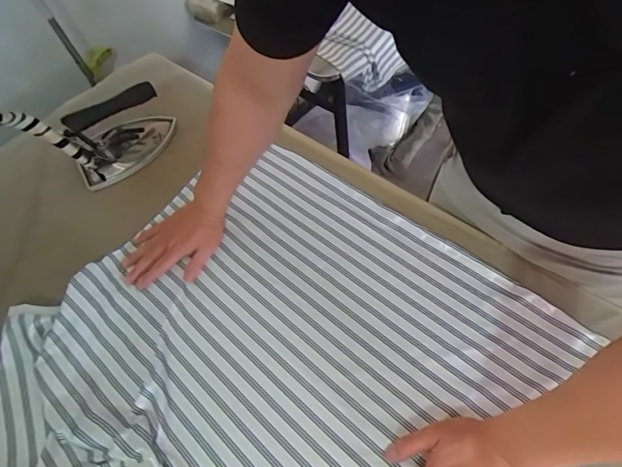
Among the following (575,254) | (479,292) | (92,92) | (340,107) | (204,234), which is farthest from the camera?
(340,107)

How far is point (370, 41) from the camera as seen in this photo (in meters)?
1.04

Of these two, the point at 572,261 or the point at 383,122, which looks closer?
the point at 572,261

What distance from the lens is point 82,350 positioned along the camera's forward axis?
0.58m

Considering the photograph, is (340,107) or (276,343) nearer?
(276,343)

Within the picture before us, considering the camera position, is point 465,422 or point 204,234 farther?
point 204,234

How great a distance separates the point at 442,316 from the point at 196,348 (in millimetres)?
357

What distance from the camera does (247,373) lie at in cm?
58.5

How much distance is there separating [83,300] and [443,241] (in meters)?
0.54

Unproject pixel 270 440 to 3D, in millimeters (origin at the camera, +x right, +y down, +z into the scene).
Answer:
(-51, 263, 525)

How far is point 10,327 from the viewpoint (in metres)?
0.61

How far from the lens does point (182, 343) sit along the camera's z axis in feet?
1.94

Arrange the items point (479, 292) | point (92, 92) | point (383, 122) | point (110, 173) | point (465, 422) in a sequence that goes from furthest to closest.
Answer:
point (383, 122) > point (92, 92) > point (110, 173) > point (479, 292) > point (465, 422)

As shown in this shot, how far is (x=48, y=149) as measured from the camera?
27.79 inches

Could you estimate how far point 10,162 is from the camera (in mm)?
675

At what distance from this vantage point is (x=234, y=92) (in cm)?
48.4

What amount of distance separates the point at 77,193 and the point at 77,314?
9.91 inches

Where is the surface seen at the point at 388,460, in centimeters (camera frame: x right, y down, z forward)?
(8.8, 26.0, 47.2)

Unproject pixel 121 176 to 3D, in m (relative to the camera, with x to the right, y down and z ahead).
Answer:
(-0.356, -0.108, 0.776)

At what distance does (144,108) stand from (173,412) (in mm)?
551

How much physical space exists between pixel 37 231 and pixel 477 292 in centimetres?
71.3

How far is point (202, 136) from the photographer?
2.980 feet

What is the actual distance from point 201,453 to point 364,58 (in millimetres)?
938
